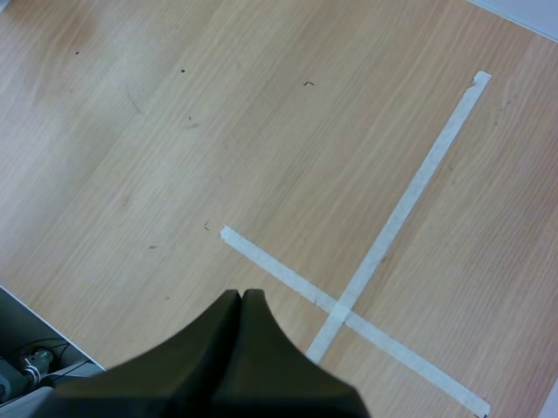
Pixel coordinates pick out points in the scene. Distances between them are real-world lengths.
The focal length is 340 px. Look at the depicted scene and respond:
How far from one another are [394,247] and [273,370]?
0.232 meters

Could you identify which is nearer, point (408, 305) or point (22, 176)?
point (408, 305)

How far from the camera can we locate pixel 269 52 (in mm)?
315

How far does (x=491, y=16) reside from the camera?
1.008 ft

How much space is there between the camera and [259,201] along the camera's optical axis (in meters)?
0.290

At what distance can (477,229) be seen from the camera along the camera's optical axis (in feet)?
0.901

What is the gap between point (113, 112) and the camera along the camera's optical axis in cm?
31.4

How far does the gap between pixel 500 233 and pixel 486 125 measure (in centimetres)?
9.4

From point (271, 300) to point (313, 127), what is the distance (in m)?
0.153

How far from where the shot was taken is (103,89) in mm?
319

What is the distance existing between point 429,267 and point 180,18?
1.069ft

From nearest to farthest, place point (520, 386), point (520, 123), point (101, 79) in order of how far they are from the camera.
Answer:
point (520, 386)
point (520, 123)
point (101, 79)

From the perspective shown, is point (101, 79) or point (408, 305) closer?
point (408, 305)

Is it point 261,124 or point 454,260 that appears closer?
point 454,260

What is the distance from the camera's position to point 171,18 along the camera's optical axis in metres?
0.329

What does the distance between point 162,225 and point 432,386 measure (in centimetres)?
25.3

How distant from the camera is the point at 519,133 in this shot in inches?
11.27

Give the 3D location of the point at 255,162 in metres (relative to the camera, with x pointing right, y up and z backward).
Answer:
(-0.024, 0.044, -0.297)

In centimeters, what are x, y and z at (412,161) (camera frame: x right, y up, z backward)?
(11.1, 4.3, -28.8)

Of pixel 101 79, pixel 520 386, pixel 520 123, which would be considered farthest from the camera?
pixel 101 79

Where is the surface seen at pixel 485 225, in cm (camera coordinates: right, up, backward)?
(16.6, -1.1, -27.5)

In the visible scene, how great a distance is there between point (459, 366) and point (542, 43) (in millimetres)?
288

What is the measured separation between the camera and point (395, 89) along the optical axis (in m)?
0.301
